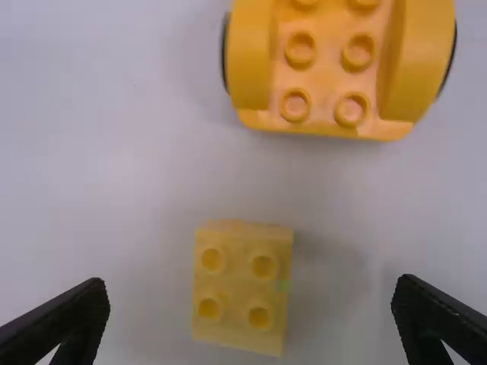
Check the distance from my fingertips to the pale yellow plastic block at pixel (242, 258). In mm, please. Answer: 12
